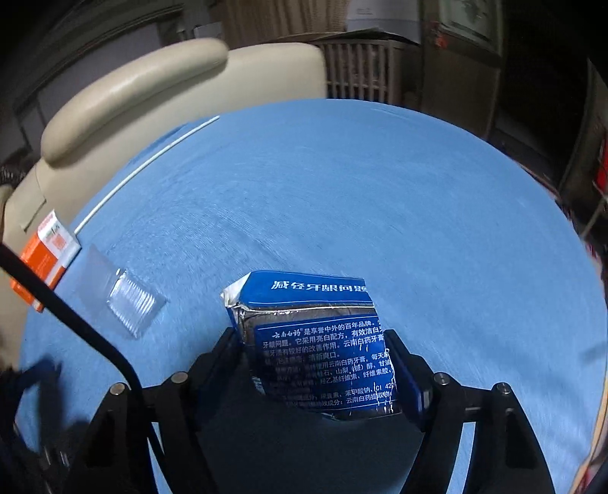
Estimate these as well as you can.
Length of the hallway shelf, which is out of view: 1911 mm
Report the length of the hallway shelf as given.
The hallway shelf is 1911 mm long.
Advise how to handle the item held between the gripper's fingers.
Grip gently to avoid crushing it further.
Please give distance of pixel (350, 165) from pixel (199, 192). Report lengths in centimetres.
17.1
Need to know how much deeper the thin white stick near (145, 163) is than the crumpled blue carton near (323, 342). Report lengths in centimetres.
26.0
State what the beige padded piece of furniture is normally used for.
Sitting on
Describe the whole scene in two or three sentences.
A gripper holds a crumpled blue carton with white Chinese text over a round table with a blue surface. An orange and white box, a clear plastic item and a thin white stick lie toward the left side of the table. A beige padded seat stands behind it, with darker furniture in the background.
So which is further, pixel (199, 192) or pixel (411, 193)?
pixel (199, 192)
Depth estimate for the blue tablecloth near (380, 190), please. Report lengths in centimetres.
20.3
